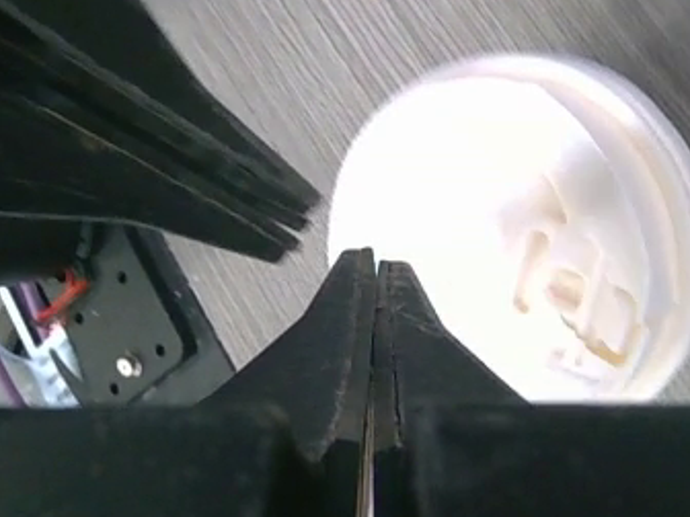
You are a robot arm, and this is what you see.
**Question:** in the picture how much farther away the surface at (83, 339) is than the surface at (140, 150)
1: 20.8 cm
2: 9.2 cm
3: 13.8 cm
4: 31.2 cm
**Answer:** 4: 31.2 cm

**Question:** If you stretched a string from the surface at (594, 222) straight to the surface at (83, 339), how long would it be?
1: 142.7 cm
2: 68.1 cm
3: 32.5 cm
4: 299.1 cm
**Answer:** 3: 32.5 cm

**Question:** What's the depth to the surface at (586, 300)?
1: 15.6 cm
2: 10.7 cm
3: 5.0 cm
4: 7.3 cm
**Answer:** 1: 15.6 cm

**Question:** Taking 84 cm as the threshold, is the surface at (210, 384) beyond it from the camera?
1: No
2: Yes
**Answer:** 1: No

**Question:** how far between the surface at (210, 384) and the surface at (586, 300)
1: 25.8 cm
2: 16.7 cm
3: 10.8 cm
**Answer:** 1: 25.8 cm

**Question:** What's the distance from my viewpoint to the surface at (358, 228)?
1: 18.0 cm
2: 8.3 cm
3: 39.2 cm
4: 3.8 cm
**Answer:** 1: 18.0 cm

